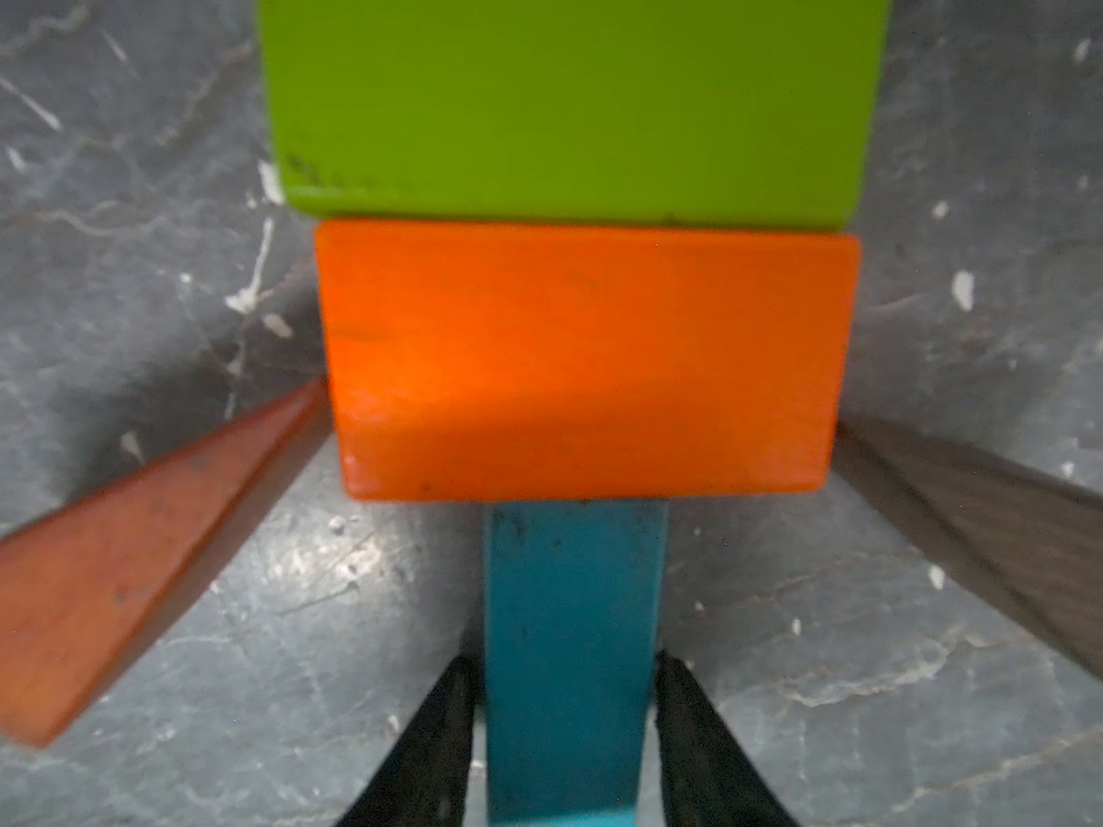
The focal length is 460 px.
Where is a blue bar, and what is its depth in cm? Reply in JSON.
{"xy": [575, 558], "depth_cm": 7.8}
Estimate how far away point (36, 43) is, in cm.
6.4
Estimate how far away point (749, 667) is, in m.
0.10
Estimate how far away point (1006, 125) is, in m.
0.08
